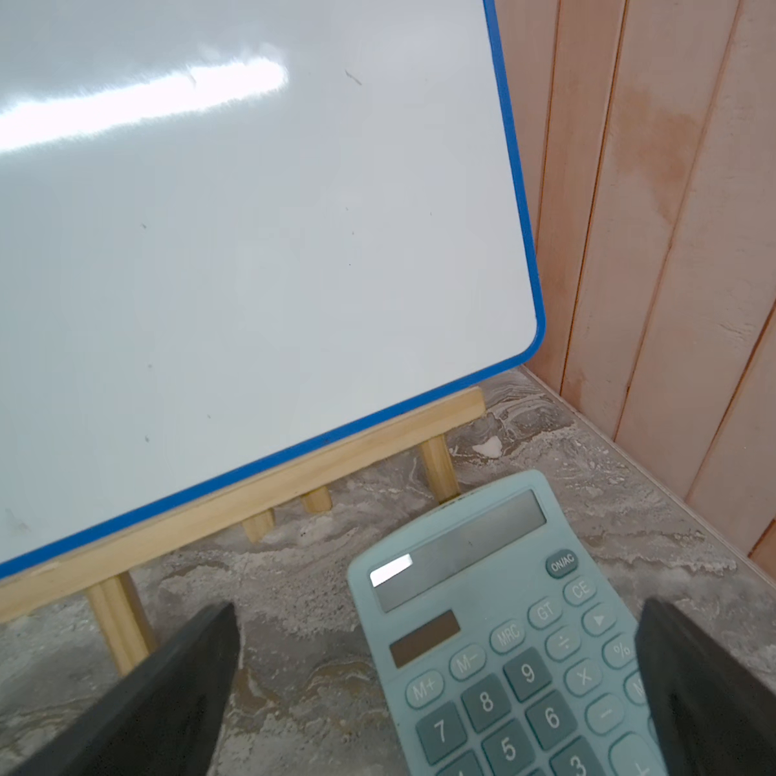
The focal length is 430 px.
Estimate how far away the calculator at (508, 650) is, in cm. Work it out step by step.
True size ≈ 12.5 cm
Endpoints: (384, 691), (628, 612)
Size in pixels = √((628 - 384)² + (691 - 612)²) = 256 px
Depth = focal length × true size / size in pixels = 430 × 12.5 / 256 = 21.0 cm
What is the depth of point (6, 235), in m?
0.166
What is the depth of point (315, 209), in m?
0.199
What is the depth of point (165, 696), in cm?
7.0
